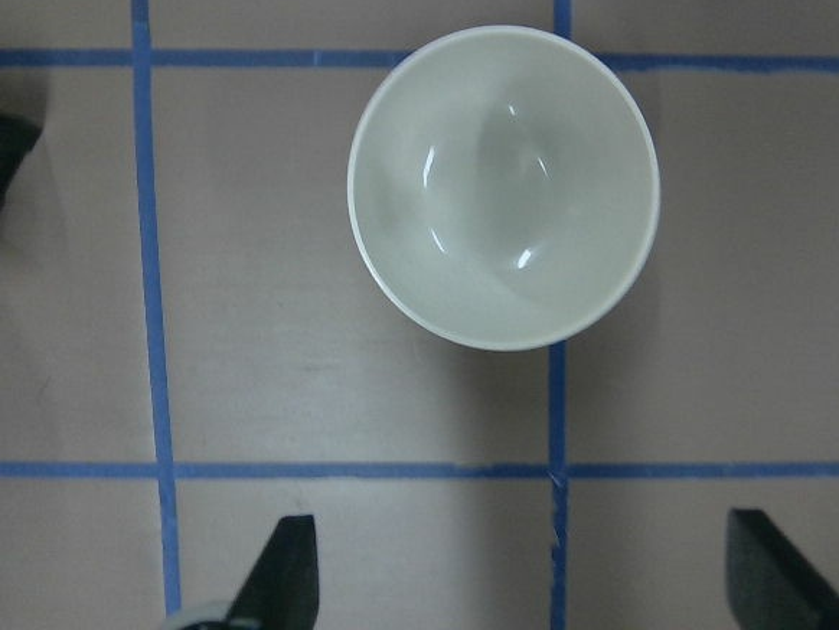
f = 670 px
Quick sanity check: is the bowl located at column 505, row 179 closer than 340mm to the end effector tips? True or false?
true
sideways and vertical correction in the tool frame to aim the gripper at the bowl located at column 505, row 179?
10mm right, then 94mm up
